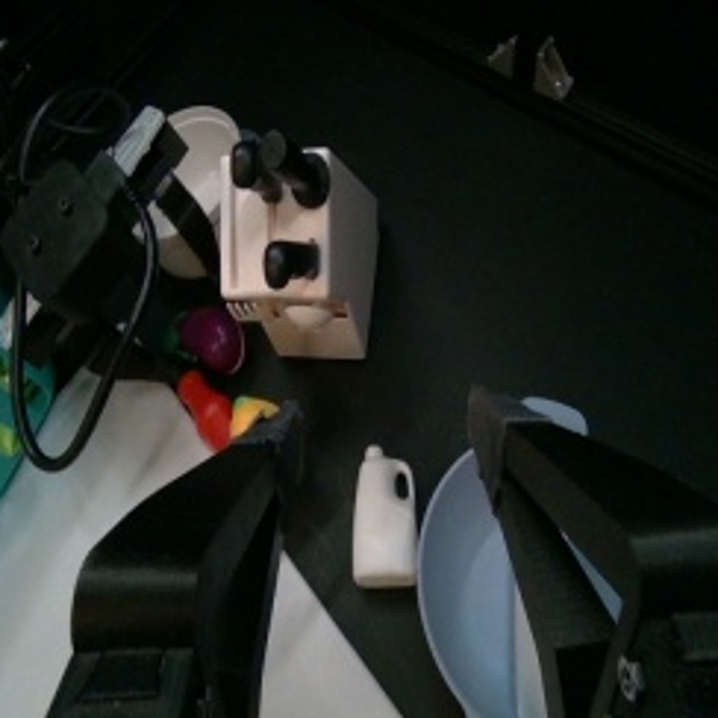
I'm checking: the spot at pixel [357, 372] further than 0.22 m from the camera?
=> yes
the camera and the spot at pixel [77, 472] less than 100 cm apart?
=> yes
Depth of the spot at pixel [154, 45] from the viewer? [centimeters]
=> 72 cm
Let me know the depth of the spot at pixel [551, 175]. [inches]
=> 17 in
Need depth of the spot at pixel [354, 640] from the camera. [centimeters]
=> 32 cm
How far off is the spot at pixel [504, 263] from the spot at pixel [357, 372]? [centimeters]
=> 15 cm
